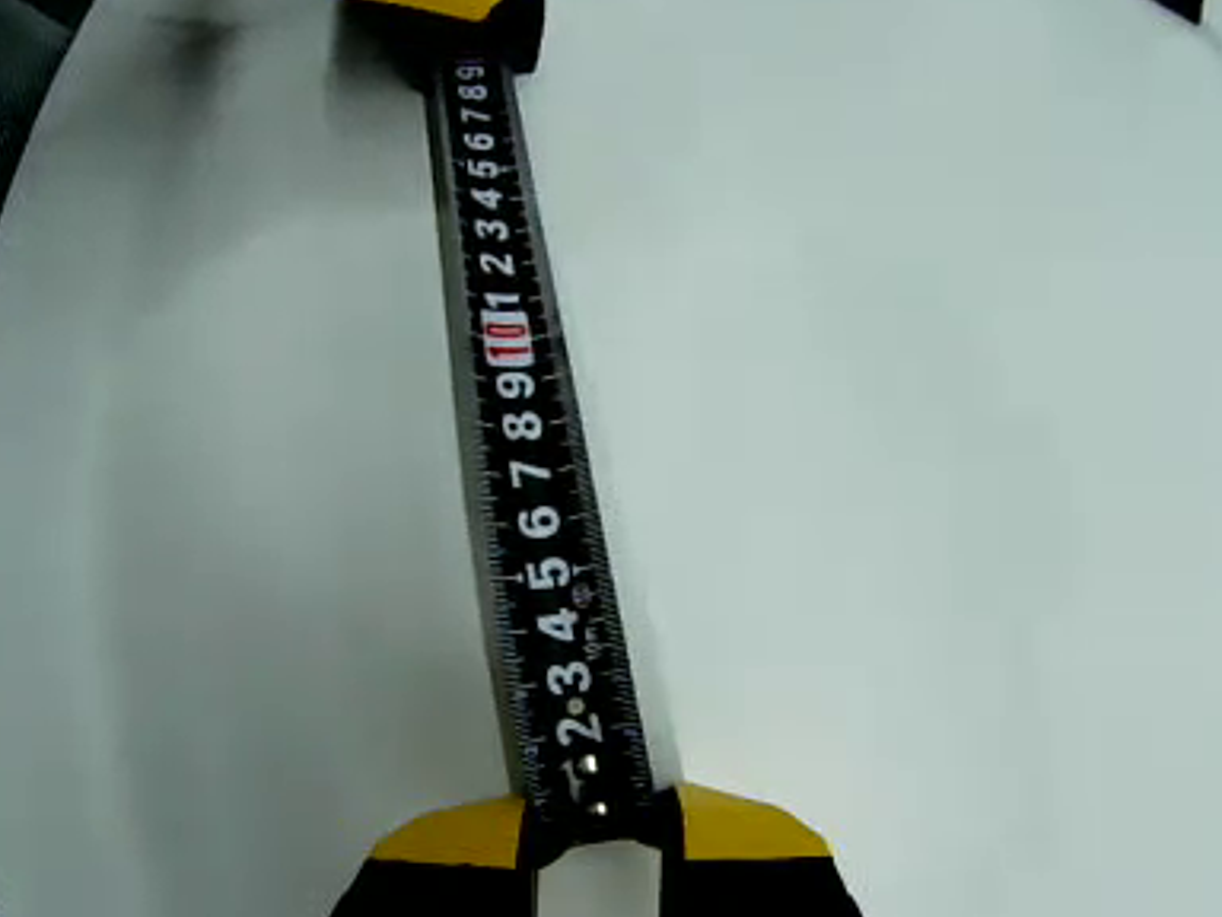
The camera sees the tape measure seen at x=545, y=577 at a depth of 12 centimeters.
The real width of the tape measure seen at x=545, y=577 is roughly 2 centimeters.
